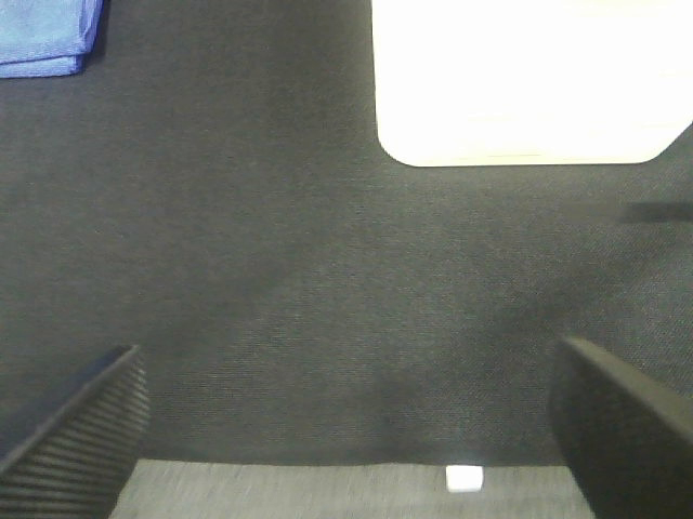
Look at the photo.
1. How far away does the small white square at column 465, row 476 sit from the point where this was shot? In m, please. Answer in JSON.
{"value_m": 0.299}
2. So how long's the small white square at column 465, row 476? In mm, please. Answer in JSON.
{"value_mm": 20}
